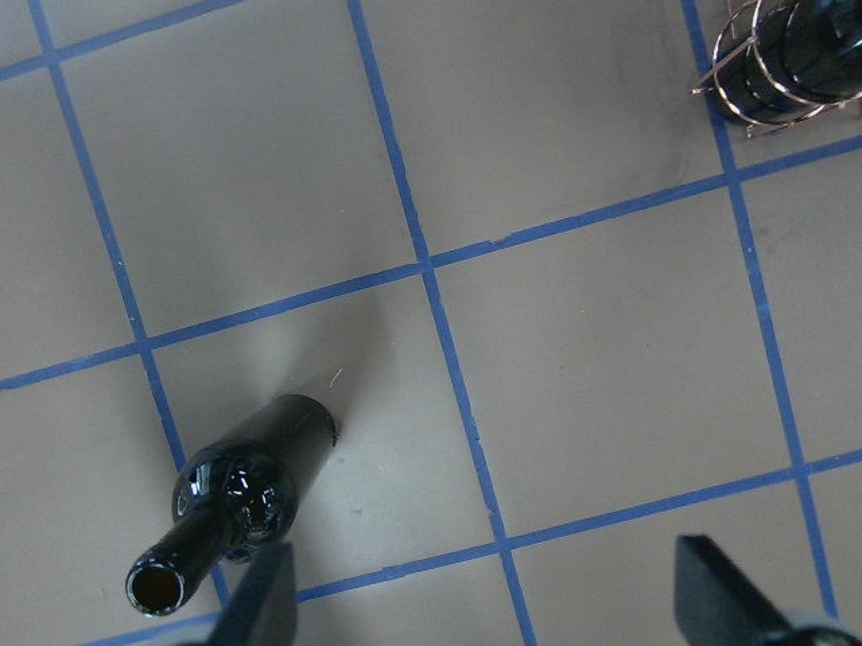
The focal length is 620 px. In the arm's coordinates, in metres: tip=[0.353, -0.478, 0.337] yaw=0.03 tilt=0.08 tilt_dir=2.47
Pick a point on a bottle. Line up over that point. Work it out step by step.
Bottle: pixel (240, 487)
Where the gripper would land: (475, 376)
Error right in the image ≈ -0.130 m
Error up in the image ≈ -0.037 m
Image right, in the arm's axes = (cos(yaw), sin(yaw)) = (cos(0.03), sin(0.03)) = (1.000, 0.030)
Image up, in the arm's axes = (-sin(yaw), cos(yaw)) = (-0.030, 1.000)
Move = error right × image right + error up × image up = -0.130 × (1.000, 0.030) + (-0.037) × (-0.030, 1.000) = (-0.129, -0.041) m
Target = tip + move = (0.353, -0.478) + (-0.129, -0.041) = (0.224, -0.519) m
Length of the move = √((-0.129)² + (-0.041)²) = 0.135 m
Lined up before moving (within 0.02 m)? 0.135 ≥ 0.02, so no
